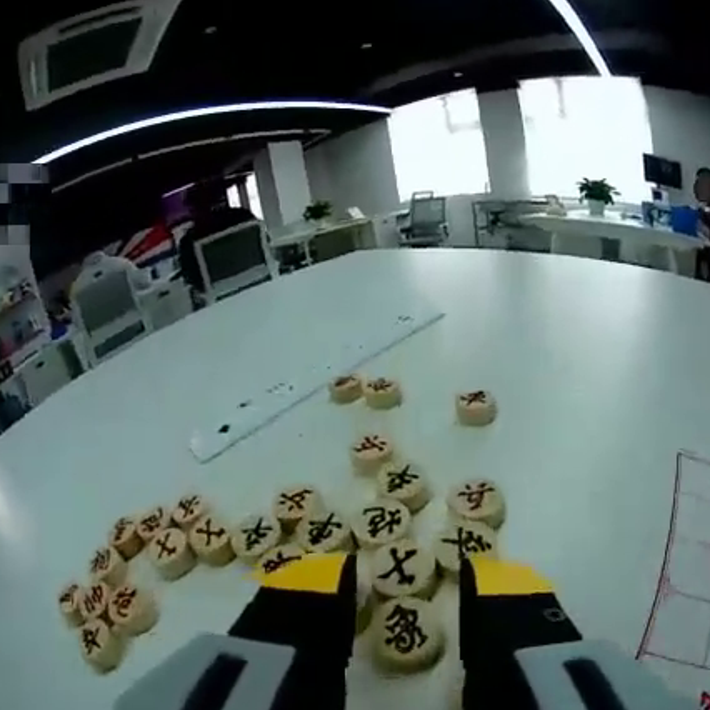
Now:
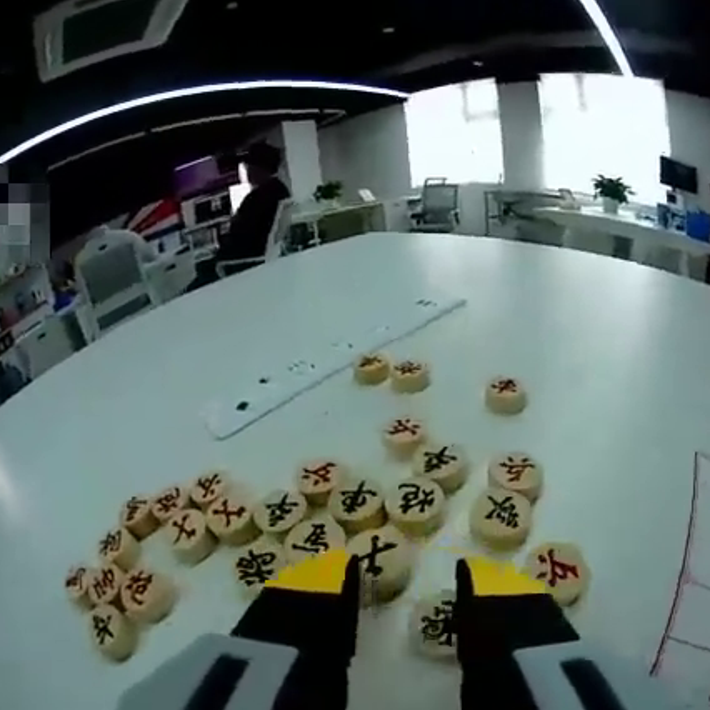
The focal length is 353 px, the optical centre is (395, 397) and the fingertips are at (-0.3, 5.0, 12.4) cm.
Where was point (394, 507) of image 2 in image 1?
[362, 532]
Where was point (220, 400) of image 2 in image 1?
[203, 424]
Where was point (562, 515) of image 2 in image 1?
[528, 531]
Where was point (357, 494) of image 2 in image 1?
[325, 525]
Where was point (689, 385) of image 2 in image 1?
[672, 383]
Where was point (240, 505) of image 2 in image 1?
[220, 526]
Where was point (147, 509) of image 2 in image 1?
[133, 529]
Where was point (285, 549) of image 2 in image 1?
[257, 572]
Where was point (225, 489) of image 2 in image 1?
[204, 510]
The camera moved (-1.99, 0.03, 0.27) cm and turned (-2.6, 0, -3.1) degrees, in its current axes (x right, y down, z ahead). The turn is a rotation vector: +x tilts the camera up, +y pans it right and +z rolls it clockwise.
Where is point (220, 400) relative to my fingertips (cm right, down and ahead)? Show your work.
In image 1: (203, 424)
Lens distortion: too large to triangulate
Depth ≈ 26.8 cm
Right of the camera ≈ -14.6 cm
Down from the camera ≈ 0.2 cm
From the fingertips = (right, down, depth) - fingertips = (-14.6, 0.2, 26.8) - (-0.3, 5.0, 12.4) = (-14.3, -4.8, 14.4) cm
Between the fingers? no
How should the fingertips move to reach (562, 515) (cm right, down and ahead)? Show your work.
In image 1: (528, 531)
Lens distortion: too large to triangulate
Depth ≈ 14.8 cm
Right of the camera ≈ 8.0 cm
Down from the camera ≈ 5.6 cm
From the fingertips = (right, down, depth) - fingertips = (8.0, 5.6, 14.8) - (-0.3, 5.0, 12.4) = (8.3, 0.6, 2.4) cm
Between the fingers? no
